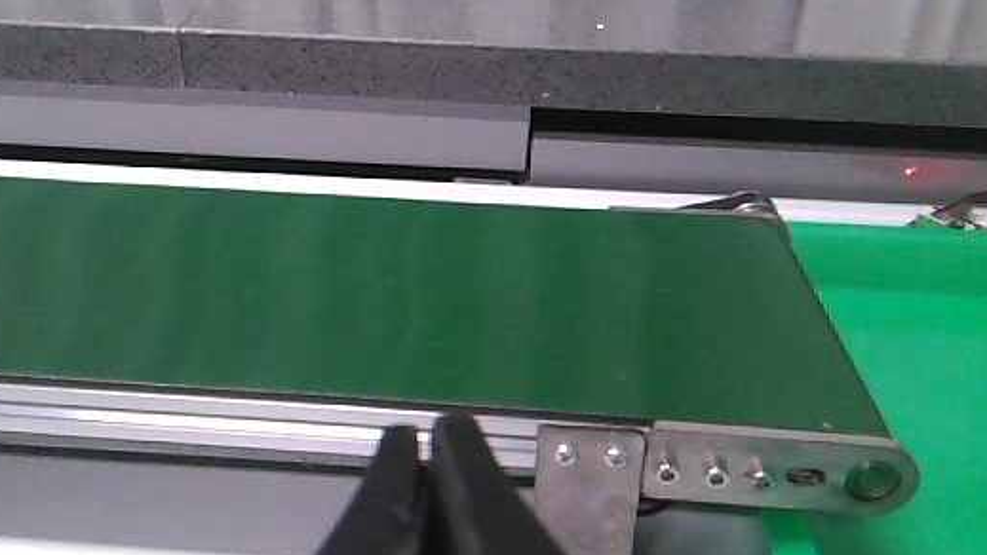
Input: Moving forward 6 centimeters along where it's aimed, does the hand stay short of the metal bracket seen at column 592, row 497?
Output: Yes.
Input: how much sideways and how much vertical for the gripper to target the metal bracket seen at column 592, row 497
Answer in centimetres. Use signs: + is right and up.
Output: (5.1, -11.5)
